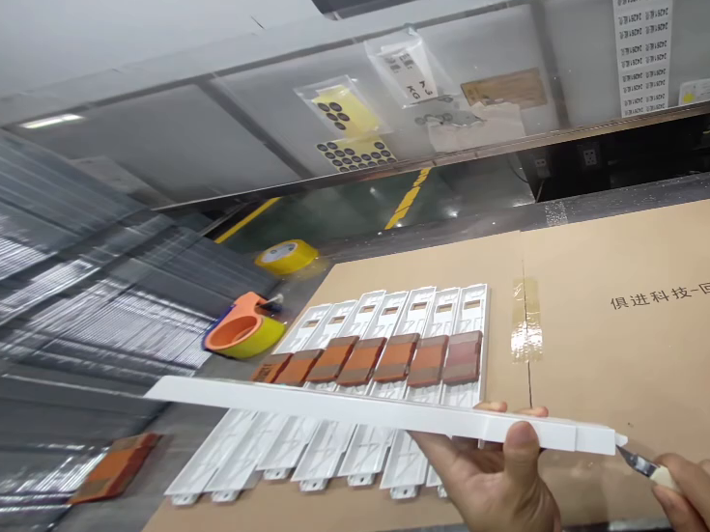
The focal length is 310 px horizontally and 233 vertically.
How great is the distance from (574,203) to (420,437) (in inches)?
24.42

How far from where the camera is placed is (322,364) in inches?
23.24

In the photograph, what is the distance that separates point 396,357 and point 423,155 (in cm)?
50.8

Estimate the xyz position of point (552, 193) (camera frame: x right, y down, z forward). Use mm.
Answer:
(563, -316, 876)

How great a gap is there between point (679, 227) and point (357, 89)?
646mm

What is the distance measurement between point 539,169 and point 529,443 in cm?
92.5

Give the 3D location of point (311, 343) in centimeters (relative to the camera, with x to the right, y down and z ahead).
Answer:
(-6.2, 17.5, 68.2)

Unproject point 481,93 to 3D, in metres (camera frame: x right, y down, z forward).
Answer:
(0.185, -0.418, 0.519)

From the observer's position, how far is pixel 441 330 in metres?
0.513

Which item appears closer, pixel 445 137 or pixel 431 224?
pixel 445 137

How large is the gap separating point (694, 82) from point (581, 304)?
1.878 feet

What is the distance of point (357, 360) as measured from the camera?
55.1 cm

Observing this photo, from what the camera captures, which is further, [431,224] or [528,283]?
[431,224]

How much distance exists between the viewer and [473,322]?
484mm

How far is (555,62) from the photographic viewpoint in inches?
16.19

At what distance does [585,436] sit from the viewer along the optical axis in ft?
0.575

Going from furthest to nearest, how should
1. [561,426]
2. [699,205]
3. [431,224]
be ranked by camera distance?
[431,224] → [699,205] → [561,426]

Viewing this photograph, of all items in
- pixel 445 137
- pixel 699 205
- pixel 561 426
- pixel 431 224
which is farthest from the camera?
pixel 431 224

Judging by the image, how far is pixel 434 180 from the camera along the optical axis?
8.318 ft

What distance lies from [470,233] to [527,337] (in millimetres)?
379

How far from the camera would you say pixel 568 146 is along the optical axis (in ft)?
2.390

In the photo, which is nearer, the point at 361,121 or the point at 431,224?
the point at 361,121

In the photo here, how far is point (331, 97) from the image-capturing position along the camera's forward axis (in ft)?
1.969
